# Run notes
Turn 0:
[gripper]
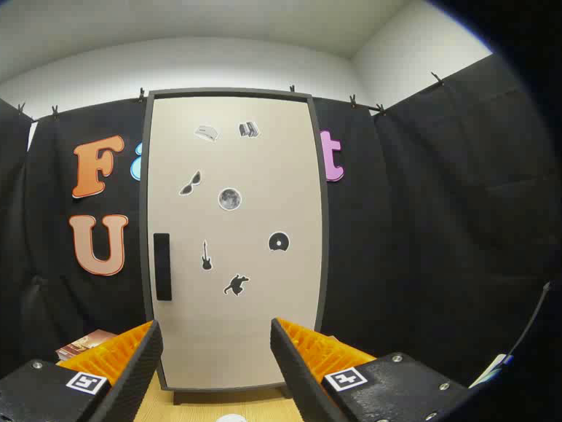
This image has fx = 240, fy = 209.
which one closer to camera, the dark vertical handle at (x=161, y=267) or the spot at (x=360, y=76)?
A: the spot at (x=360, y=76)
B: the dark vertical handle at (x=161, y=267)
B
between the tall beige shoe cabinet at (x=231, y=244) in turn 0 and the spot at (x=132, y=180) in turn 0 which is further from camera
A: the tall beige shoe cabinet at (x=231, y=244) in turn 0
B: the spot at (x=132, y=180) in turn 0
B
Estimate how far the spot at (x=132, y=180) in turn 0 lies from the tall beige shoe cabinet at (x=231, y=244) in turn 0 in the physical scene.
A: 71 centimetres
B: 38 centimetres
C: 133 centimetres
A
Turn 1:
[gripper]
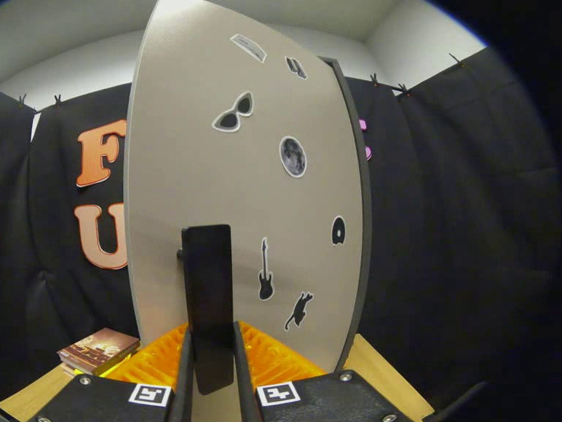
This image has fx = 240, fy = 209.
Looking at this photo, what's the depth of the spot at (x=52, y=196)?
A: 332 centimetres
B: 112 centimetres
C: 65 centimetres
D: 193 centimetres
C
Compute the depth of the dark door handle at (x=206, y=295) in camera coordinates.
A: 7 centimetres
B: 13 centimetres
B
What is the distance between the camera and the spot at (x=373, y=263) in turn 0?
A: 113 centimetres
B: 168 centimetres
A
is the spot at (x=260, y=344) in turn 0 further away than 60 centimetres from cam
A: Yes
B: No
B
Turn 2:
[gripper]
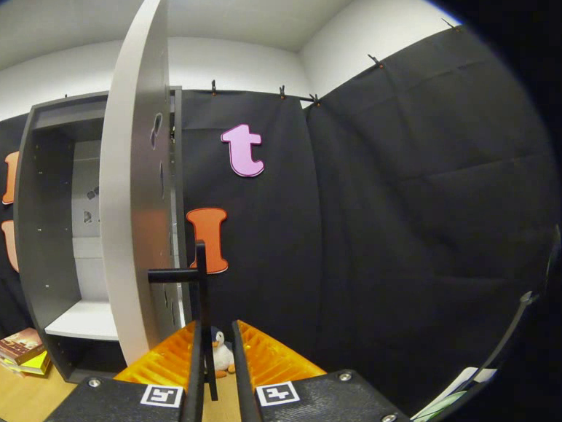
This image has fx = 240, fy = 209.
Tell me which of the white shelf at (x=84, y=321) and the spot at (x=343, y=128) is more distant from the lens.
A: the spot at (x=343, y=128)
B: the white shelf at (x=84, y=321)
A
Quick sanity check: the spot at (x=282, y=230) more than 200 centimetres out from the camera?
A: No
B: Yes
A
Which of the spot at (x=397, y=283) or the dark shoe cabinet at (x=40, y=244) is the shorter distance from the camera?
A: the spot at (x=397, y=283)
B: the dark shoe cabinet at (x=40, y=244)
B
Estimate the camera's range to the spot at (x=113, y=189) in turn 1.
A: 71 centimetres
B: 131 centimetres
A
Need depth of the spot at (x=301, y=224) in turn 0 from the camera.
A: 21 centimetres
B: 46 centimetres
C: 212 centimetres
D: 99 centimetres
B
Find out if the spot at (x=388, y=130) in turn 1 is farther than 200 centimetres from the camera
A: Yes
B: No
B
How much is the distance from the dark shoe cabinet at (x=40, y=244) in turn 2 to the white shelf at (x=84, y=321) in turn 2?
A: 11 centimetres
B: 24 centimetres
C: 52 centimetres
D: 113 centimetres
B
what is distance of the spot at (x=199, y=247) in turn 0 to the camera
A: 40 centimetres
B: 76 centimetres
A
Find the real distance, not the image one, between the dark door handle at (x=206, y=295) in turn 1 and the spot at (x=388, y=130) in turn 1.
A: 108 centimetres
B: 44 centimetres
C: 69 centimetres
A
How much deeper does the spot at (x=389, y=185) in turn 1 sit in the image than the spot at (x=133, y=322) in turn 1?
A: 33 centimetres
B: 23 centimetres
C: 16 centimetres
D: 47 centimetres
B
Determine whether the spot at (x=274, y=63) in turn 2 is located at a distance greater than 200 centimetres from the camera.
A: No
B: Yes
A
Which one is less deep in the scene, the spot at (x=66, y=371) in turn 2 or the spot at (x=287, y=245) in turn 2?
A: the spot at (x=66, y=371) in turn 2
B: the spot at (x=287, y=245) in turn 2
A
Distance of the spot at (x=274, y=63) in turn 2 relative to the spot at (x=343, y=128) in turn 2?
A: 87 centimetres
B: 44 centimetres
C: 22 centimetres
A
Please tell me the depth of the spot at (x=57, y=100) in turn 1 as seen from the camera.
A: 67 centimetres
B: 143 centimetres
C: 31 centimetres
A
